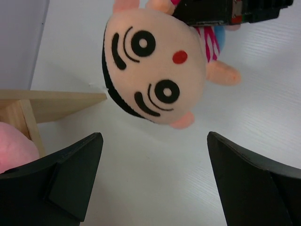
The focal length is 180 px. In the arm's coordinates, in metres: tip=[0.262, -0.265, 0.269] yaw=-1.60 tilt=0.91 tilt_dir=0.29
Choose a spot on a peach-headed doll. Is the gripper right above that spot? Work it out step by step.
Peach-headed doll: at (155, 84)
Where the gripper would land: (201, 119)
Error right in the image ≈ -0.002 m
Error up in the image ≈ 0.043 m
Image right, in the arm's axes = (cos(yaw), sin(yaw)) = (cos(-1.60), sin(-1.60)) = (-0.029, -1.000)
Image up, in the arm's axes = (-sin(yaw), cos(yaw)) = (1.000, -0.029)
Move = error right × image right + error up × image up = -0.002 × (-0.029, -1.000) + 0.043 × (1.000, -0.029) = (0.043, 0.001) m
Goal = tip + move = (0.262, -0.265) + (0.043, 0.001) = (0.305, -0.264) m
Length of the move = √(0.043² + 0.001²) = 0.043 m
Lined up (within 0.02 m)? 0.043 ≥ 0.02, so no
